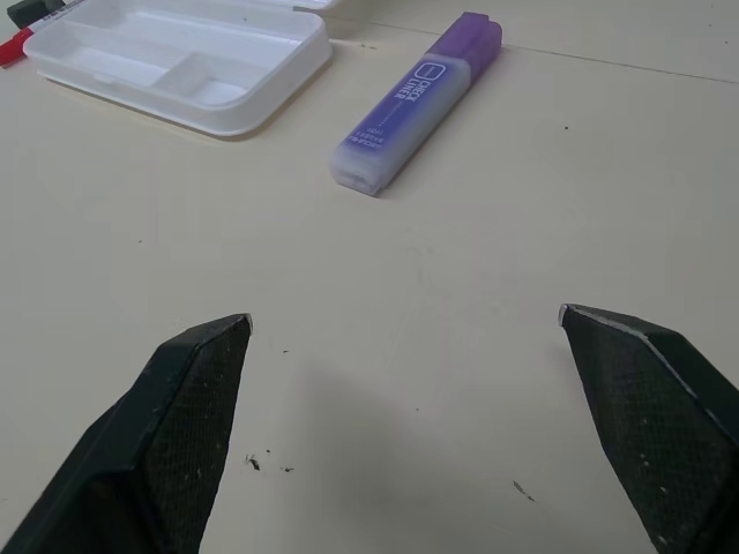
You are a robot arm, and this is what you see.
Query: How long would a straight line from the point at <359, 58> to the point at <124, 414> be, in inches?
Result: 9.3 in.
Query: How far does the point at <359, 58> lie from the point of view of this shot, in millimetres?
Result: 251 mm.
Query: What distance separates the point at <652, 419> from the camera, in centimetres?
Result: 7.1 cm.
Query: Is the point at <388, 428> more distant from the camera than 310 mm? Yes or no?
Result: No.
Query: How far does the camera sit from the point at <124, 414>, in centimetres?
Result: 6.2 cm.
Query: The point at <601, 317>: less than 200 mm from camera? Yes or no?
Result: Yes.
